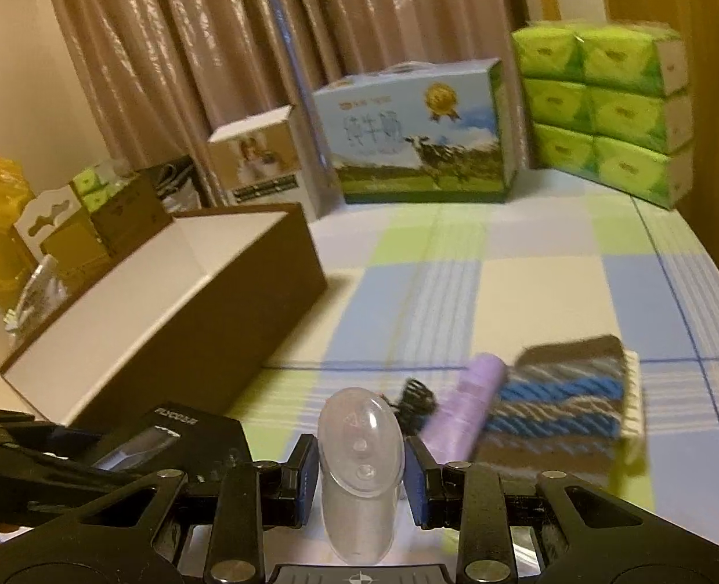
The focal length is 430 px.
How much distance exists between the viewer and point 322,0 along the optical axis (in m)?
1.262

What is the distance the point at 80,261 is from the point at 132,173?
0.431m

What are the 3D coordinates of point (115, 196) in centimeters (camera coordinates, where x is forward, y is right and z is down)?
(119.5, -76.4, -32.1)

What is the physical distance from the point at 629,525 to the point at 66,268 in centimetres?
145.5

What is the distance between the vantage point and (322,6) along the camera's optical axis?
1.274m

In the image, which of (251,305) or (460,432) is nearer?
(460,432)

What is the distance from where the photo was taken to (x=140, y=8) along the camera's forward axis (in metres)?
1.305

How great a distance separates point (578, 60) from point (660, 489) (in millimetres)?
551

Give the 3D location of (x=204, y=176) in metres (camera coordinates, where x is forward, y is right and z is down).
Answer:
(1.677, -0.634, -0.489)

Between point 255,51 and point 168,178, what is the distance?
1.901 feet

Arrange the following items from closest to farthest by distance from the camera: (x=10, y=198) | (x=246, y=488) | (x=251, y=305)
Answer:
1. (x=246, y=488)
2. (x=251, y=305)
3. (x=10, y=198)

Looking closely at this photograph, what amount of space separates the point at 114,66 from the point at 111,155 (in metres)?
0.439

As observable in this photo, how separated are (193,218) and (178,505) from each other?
559mm

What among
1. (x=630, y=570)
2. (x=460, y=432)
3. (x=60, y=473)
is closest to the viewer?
(x=630, y=570)

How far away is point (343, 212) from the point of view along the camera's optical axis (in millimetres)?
714

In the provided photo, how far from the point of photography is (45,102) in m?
1.471

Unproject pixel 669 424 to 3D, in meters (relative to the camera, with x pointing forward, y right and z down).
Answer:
(0.263, 0.242, 0.095)

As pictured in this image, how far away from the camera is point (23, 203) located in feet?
3.964

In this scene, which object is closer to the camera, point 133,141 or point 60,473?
point 60,473

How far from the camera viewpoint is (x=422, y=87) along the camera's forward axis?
0.551m

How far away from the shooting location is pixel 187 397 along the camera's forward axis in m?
0.359

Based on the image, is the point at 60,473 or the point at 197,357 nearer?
the point at 60,473

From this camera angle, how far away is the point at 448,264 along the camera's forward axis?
0.515m
